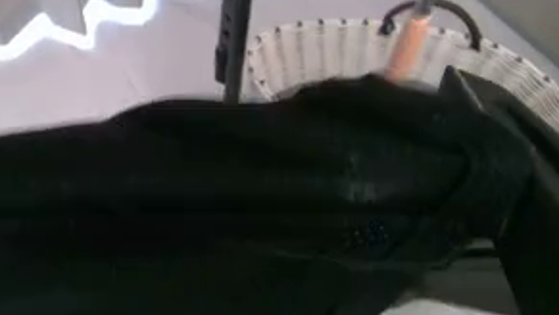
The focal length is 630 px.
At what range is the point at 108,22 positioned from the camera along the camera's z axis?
1.502 metres

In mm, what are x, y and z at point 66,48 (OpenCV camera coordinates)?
(-513, -262, 1443)

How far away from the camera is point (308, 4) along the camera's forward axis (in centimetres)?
165.4

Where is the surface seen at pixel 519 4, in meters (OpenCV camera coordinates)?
(0.589, -0.387, 1.688)

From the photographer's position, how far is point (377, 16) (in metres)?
1.688

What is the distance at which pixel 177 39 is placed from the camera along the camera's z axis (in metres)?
1.519

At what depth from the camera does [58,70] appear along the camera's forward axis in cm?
141.2

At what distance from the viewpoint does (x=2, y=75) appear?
1375mm

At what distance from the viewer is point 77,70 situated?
1422mm

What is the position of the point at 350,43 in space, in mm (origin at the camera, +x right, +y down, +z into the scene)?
(112, -187, 1051)

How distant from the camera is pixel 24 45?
1.410 m

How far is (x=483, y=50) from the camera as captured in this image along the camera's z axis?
101.4 cm
